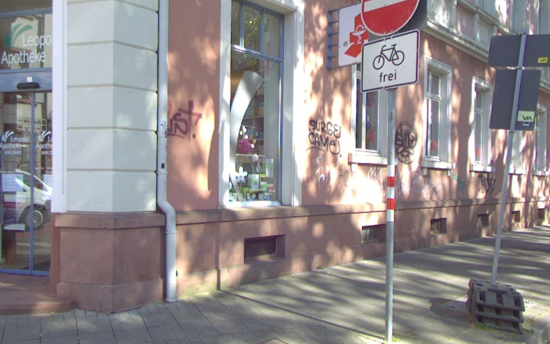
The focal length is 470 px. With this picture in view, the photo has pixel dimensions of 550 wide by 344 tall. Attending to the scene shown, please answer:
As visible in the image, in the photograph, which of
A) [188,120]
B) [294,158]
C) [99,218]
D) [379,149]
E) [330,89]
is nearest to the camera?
[99,218]

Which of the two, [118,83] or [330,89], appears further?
[330,89]

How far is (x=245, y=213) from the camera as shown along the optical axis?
225 inches

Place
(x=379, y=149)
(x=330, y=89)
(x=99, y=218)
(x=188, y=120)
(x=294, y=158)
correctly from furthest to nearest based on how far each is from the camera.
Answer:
(x=379, y=149) → (x=330, y=89) → (x=294, y=158) → (x=188, y=120) → (x=99, y=218)

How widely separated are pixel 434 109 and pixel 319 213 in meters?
4.59

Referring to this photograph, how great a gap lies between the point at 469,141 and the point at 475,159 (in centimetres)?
52

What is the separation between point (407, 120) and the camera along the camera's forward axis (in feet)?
29.7

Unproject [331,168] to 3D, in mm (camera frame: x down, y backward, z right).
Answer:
(-48, -7225, 836)

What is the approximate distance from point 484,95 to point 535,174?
407 centimetres

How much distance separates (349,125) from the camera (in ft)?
24.9

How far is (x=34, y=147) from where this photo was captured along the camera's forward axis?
214 inches

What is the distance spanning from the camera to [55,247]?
14.6 feet

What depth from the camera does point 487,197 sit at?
11835 millimetres

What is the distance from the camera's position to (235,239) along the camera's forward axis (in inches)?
221

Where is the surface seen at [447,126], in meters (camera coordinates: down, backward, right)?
(-0.93, -10.55, 3.63)

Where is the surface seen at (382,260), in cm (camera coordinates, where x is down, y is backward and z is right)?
(135, -768, 167)

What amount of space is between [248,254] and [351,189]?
6.95 ft

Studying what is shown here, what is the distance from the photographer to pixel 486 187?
12045 millimetres

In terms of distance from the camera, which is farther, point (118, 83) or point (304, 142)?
point (304, 142)

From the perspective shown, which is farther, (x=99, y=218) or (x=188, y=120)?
(x=188, y=120)

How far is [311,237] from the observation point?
6.76m

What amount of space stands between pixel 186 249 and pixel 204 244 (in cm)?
24

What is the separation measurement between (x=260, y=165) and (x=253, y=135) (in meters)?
0.77
